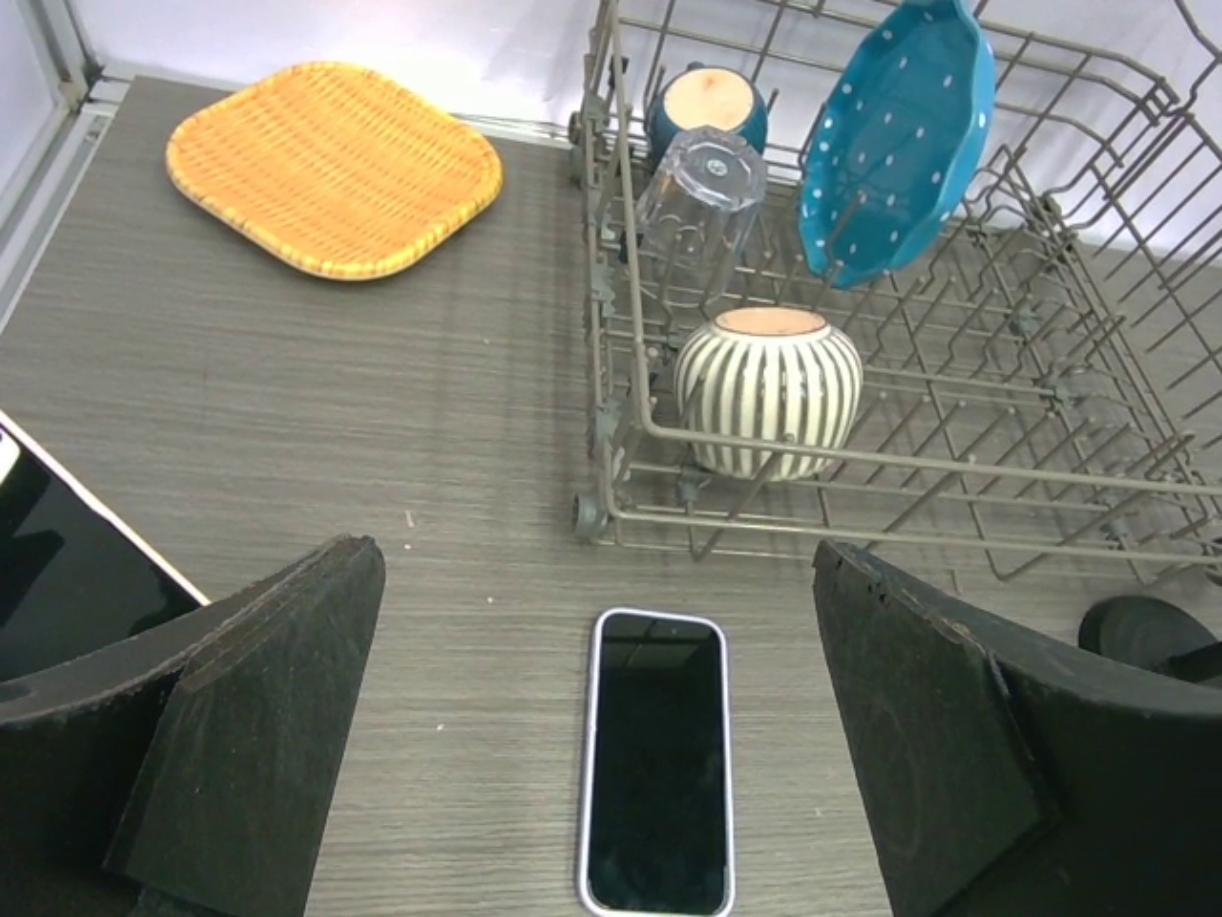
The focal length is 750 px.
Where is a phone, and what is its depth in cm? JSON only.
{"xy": [655, 854], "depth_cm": 35.7}
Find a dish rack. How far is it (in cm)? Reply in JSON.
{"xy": [1037, 430], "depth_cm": 58.2}
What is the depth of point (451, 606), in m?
0.407
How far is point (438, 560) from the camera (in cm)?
41.9
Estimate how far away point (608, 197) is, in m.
0.476
